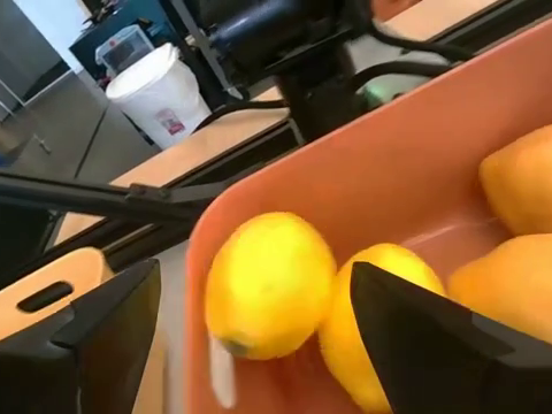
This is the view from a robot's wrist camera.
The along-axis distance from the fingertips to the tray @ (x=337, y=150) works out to 8 centimetres.
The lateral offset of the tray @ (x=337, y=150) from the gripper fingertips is 4 centimetres right.
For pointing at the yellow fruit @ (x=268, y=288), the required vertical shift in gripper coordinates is down.
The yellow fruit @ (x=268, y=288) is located 3 centimetres from the end effector's fingertips.
